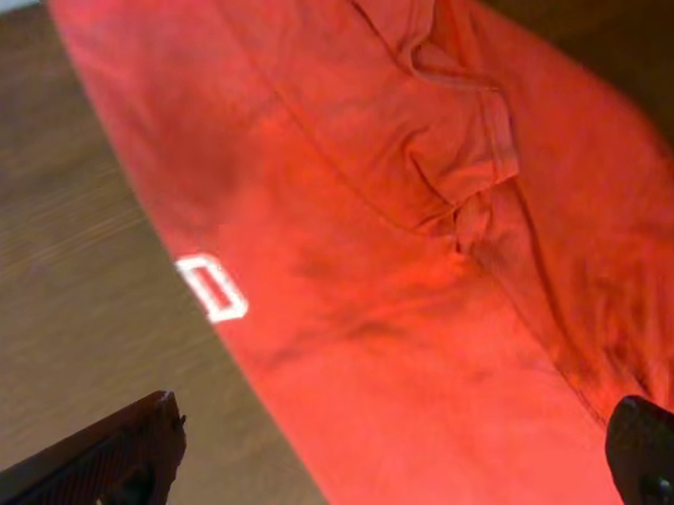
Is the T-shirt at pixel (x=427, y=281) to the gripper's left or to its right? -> right
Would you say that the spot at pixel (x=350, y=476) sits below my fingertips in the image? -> yes
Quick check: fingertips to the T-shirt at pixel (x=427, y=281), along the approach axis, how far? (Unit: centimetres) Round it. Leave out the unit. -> 16
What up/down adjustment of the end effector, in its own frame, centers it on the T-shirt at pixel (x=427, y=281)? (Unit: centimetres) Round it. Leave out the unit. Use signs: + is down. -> 6
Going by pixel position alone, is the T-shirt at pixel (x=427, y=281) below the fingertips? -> no
